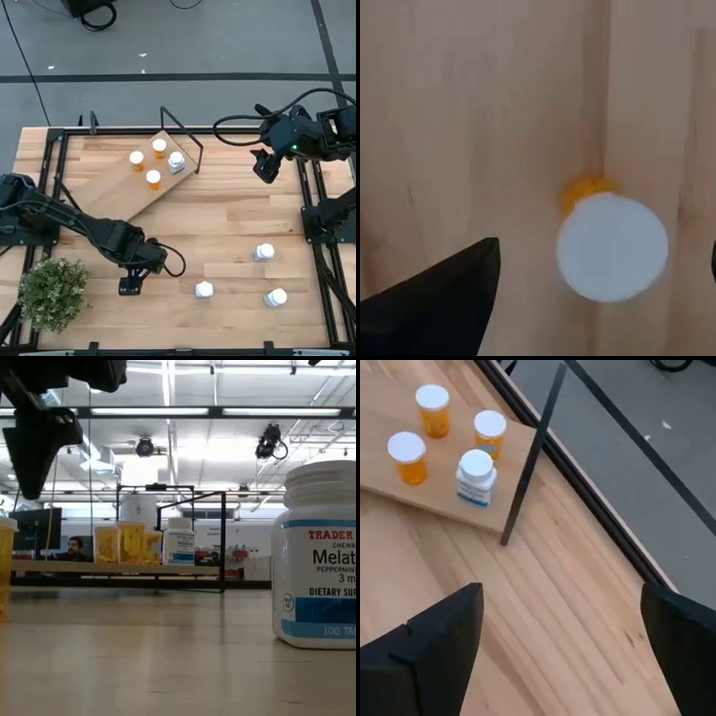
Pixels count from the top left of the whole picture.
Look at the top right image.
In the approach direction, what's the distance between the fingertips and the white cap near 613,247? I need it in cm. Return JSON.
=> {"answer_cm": 2.9}
